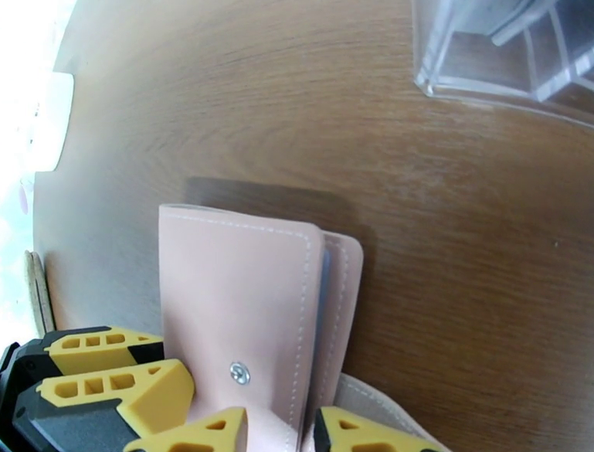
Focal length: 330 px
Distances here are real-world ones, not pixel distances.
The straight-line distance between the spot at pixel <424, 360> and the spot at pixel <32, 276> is 43.5 cm.
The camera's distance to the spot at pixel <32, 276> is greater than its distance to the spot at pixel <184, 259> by 19.5 cm.
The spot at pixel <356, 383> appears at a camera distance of 8.8 cm.
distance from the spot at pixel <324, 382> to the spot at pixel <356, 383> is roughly 1.0 cm
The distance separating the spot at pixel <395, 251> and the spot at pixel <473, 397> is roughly 4.8 cm.
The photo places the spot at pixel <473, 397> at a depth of 7.0 cm.
